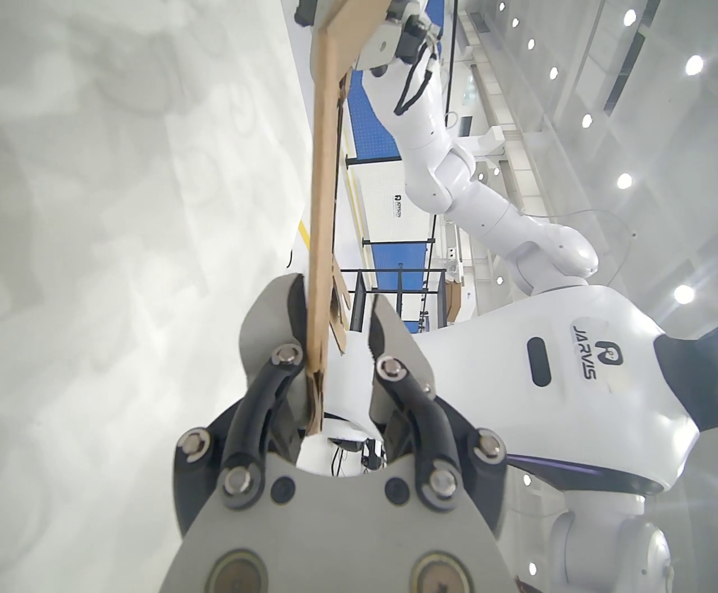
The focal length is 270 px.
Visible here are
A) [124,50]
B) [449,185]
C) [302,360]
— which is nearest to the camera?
[302,360]

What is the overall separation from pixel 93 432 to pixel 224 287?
0.187m

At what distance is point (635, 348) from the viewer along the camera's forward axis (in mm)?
320

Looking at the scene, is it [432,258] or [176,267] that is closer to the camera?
[176,267]

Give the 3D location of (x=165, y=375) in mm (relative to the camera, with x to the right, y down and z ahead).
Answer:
(-160, 67, 237)

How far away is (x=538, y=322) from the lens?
391mm

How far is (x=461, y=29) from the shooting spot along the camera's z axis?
16.662 feet

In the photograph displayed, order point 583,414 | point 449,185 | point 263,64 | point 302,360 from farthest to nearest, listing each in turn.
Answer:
point 449,185
point 263,64
point 583,414
point 302,360

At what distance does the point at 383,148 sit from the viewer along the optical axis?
3132 mm

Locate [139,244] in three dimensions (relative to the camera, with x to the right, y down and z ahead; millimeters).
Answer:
(-164, -46, 210)

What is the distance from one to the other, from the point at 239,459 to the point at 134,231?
0.722 ft

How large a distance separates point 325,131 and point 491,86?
7050 mm

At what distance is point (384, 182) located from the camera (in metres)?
3.479

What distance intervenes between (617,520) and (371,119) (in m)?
3.482

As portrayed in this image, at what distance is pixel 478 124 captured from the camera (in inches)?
207.66

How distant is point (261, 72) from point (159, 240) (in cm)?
32.2

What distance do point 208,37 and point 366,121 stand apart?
3206 mm

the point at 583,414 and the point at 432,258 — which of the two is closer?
the point at 583,414

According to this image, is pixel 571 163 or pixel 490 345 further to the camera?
pixel 571 163

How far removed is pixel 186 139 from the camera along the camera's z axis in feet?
0.827

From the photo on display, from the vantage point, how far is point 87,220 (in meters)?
0.169

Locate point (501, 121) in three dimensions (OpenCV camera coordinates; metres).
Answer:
(3.006, -3.416, 4.894)

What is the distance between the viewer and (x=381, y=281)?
13.132 feet
